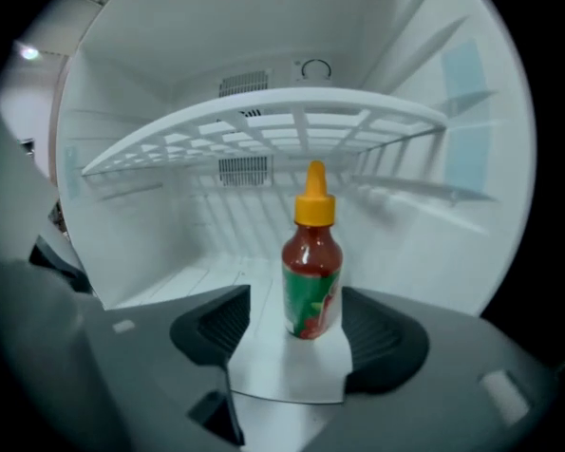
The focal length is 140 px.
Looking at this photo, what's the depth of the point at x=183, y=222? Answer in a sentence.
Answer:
The photo places the point at x=183, y=222 at a depth of 28.3 centimetres.
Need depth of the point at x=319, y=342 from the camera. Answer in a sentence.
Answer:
The distance between the camera and the point at x=319, y=342 comes out to 13.5 centimetres.
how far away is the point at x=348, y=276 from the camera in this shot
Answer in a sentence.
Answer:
Along the camera's viewing axis, the point at x=348, y=276 is 18.8 centimetres out.
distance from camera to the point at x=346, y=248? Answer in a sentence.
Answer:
From the viewpoint of this photo, the point at x=346, y=248 is 20.3 centimetres away.
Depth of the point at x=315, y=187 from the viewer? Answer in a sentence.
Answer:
Measured from the camera, the point at x=315, y=187 is 9.5 centimetres away.
